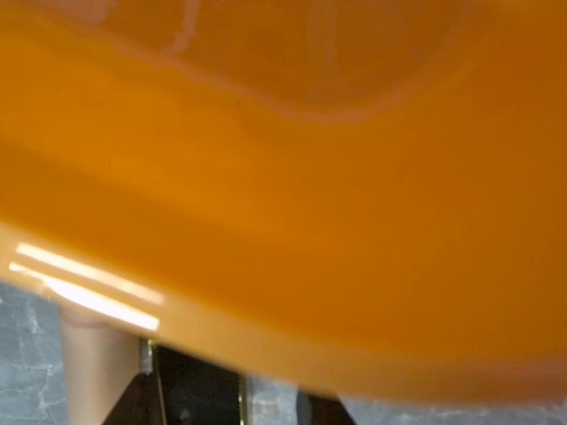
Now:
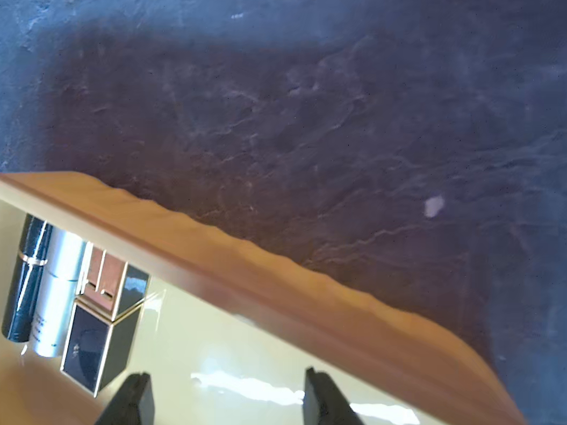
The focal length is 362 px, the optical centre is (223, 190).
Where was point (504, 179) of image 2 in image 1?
out of view
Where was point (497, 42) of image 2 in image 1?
out of view
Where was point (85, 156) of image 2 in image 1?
out of view
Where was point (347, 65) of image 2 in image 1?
out of view
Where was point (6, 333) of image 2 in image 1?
out of view
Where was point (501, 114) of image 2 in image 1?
out of view
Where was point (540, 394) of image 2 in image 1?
out of view
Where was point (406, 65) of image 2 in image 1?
out of view
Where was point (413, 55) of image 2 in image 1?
out of view
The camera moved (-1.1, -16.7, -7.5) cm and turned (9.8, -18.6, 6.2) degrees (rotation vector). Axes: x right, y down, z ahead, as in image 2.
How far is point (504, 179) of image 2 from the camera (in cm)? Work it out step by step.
Match in image 1: out of view, so can't triangulate
Depth: about 11.7 cm
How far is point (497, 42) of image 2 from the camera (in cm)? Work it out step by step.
Match in image 1: out of view, so can't triangulate
Depth: about 11.3 cm
